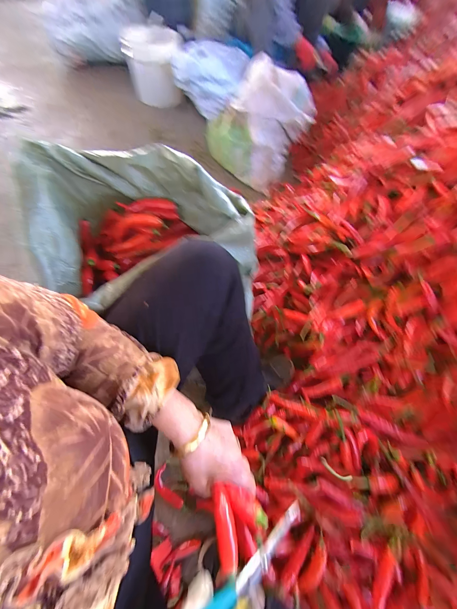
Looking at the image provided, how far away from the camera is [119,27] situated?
3.652ft

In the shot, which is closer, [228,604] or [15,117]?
[228,604]

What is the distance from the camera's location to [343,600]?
412 mm

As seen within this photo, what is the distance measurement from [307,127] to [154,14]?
0.93m

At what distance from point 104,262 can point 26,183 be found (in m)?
0.16

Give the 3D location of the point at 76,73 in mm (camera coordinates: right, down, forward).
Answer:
(-1003, -1519, 1567)

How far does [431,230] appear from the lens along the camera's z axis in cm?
53.6

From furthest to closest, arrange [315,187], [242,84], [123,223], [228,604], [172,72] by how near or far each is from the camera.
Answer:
[172,72], [242,84], [315,187], [123,223], [228,604]

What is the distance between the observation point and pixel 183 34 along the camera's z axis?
117.9cm

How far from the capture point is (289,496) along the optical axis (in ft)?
1.55

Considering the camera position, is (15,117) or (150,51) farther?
(15,117)

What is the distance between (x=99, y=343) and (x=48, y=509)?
167mm

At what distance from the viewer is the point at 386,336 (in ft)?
1.78

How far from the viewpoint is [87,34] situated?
1353 mm

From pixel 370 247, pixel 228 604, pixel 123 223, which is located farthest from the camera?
pixel 370 247

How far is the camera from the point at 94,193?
49.9 cm

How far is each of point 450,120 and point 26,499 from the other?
1.01 metres

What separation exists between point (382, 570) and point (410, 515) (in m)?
0.11

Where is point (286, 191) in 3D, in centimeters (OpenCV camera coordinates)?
(23.0, -44.8, 94.5)

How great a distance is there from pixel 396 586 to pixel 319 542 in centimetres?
14.9

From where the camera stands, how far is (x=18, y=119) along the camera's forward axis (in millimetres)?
1204

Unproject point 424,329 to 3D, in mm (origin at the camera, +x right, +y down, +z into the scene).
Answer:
(427, 54, 518)

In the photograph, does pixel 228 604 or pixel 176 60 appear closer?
pixel 228 604
